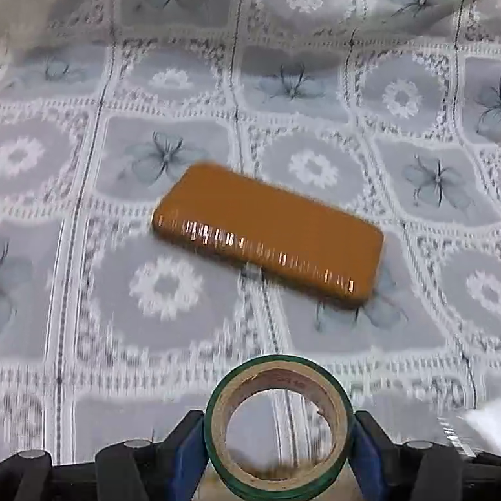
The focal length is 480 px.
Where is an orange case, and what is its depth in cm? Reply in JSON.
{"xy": [301, 240], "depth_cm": 31.2}
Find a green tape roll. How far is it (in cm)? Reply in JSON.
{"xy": [304, 377], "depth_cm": 14.9}
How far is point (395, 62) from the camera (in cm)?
46.4
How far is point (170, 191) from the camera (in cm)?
31.3
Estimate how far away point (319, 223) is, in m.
0.325
